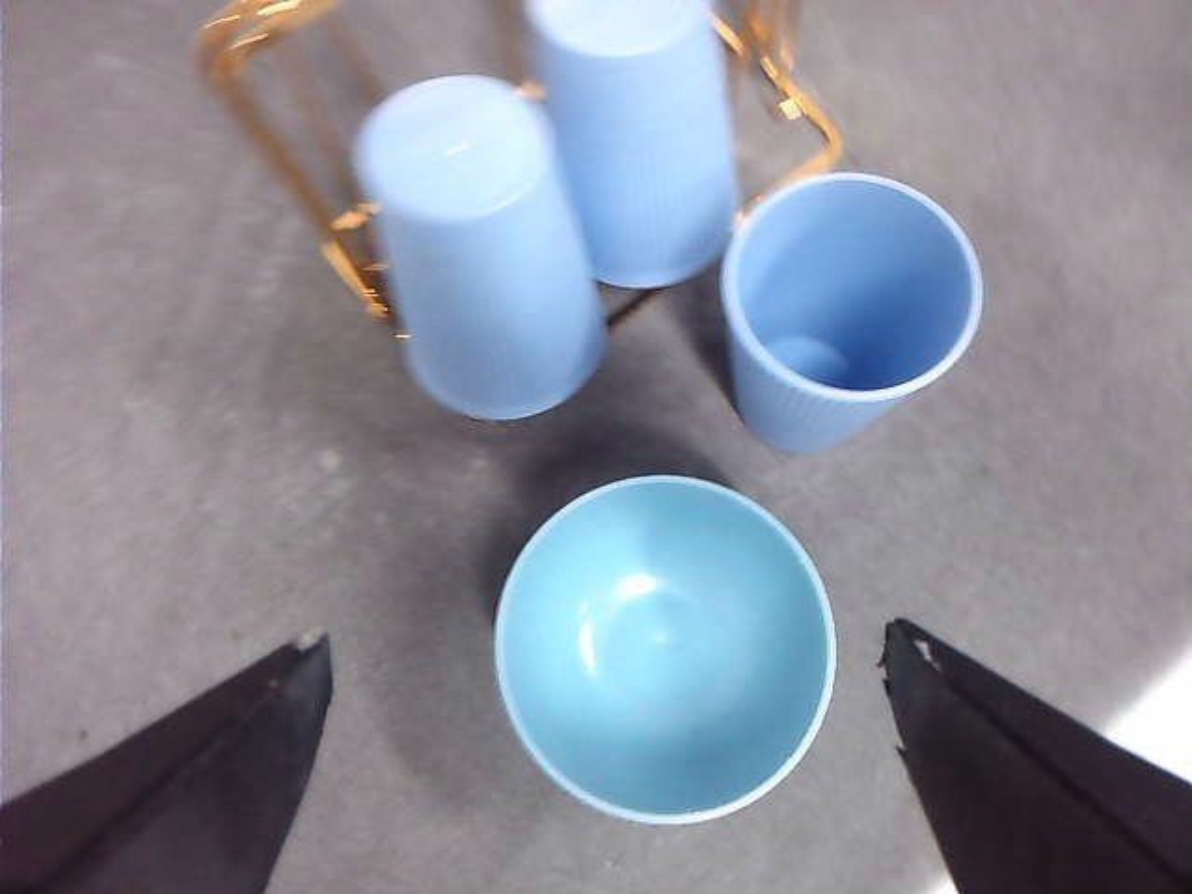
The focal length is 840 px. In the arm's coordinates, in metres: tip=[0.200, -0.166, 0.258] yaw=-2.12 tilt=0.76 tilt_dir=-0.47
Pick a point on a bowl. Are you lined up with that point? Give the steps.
Bowl: pixel (667, 637)
Where the gripper would land, going straight down: (655, 748)
Offset right in the image ≈ 0.006 m
Offset up in the image ≈ 0.044 m
Image right, in the arm's axes = (cos(yaw), sin(yaw)) = (cos(-2.12), sin(-2.12)) = (-0.522, -0.853)
Image up, in the arm's axes = (-sin(yaw), cos(yaw)) = (0.853, -0.522)
Move = offset right · image right + offset up · image up = 0.006 · (-0.522, -0.853) + 0.044 · (0.853, -0.522) = (0.034, -0.028) m
Goal = tip + move = (0.200, -0.166) + (0.034, -0.028) = (0.234, -0.194) m
Distance to move = √(0.034² + (-0.028)²) = 0.044 m
Lined up (within 0.02 m)? 0.044 ≥ 0.02, so no
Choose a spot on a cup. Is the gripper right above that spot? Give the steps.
Cup: pixel (481, 241)
Where the gripper would land, going straight down: (655, 748)
Offset right in the image ≈ -0.047 m
Offset up in the image ≈ 0.139 m
Image right, in the arm's axes = (cos(yaw), sin(yaw)) = (cos(-2.12), sin(-2.12)) = (-0.522, -0.853)
Image up, in the arm's axes = (-sin(yaw), cos(yaw)) = (0.853, -0.522)
Move = offset right · image right + offset up · image up = -0.047 · (-0.522, -0.853) + 0.139 · (0.853, -0.522) = (0.143, -0.032) m
Goal = tip + move = (0.200, -0.166) + (0.143, -0.032) = (0.343, -0.198) m
Distance to move = √(0.143² + (-0.032)²) = 0.147 m
Lined up (within 0.02 m)? 0.147 ≥ 0.02, so no
